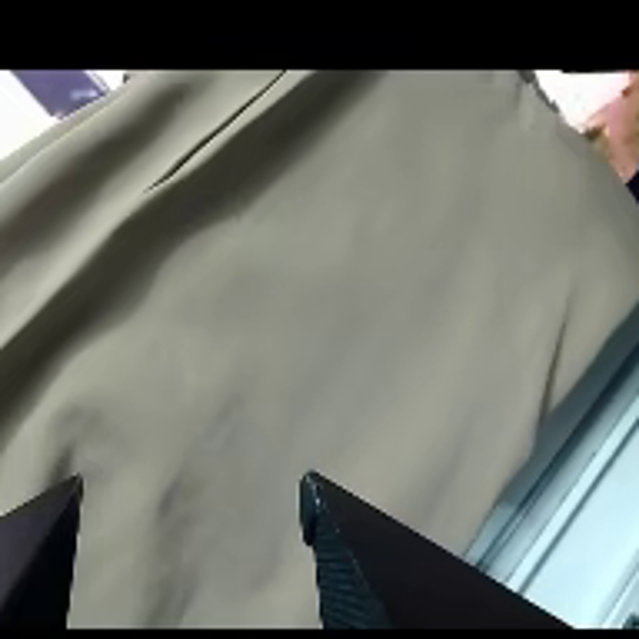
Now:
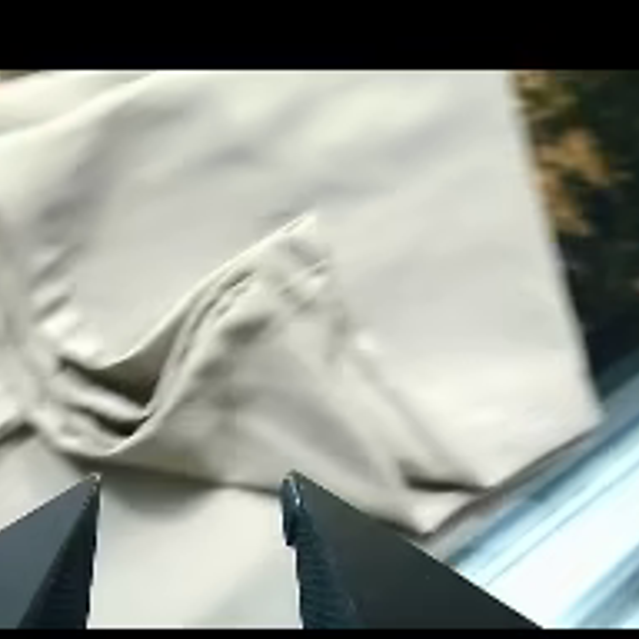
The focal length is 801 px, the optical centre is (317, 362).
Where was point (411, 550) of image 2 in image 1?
on the gripper
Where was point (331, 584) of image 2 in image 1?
on the gripper
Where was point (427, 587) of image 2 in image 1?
on the gripper
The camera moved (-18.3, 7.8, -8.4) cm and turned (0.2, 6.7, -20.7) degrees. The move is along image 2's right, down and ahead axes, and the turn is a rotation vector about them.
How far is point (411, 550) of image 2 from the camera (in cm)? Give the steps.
Match in image 1: it moves with the camera, so can't triangulate
Depth by eye ≈ 12.6 cm
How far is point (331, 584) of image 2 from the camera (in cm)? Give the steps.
Match in image 1: it moves with the camera, so can't triangulate
Depth by eye ≈ 13.0 cm
